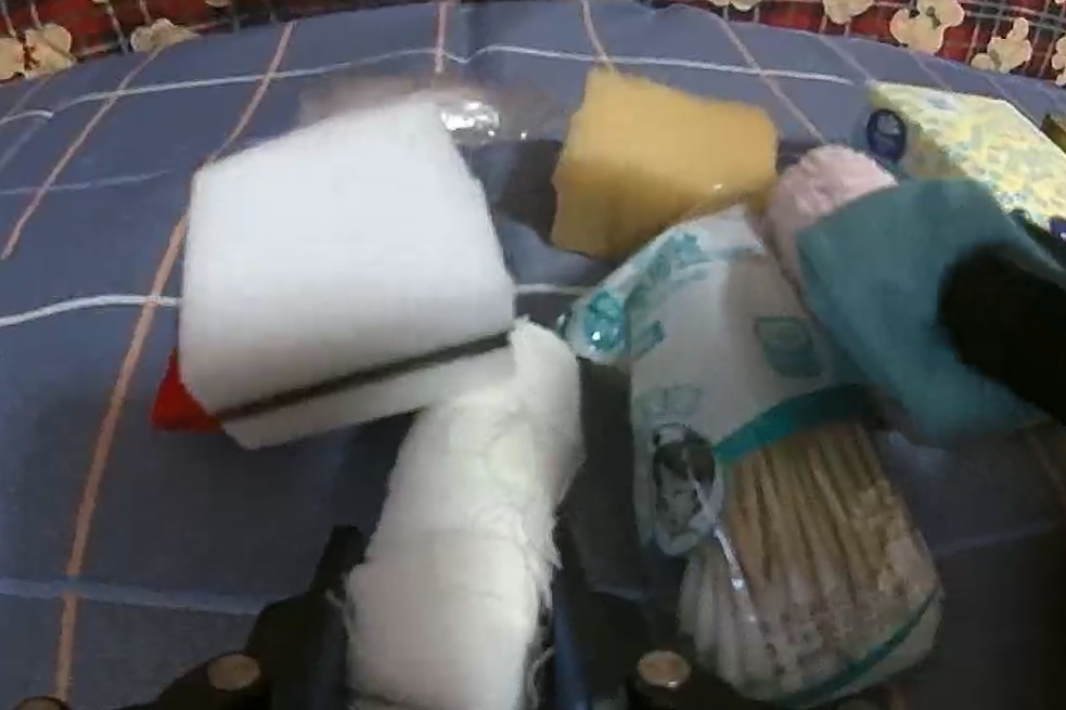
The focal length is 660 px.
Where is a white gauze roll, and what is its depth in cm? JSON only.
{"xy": [469, 559], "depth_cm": 9.5}
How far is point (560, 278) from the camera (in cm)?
19.0
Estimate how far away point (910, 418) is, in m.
0.09
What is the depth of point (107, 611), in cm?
12.4
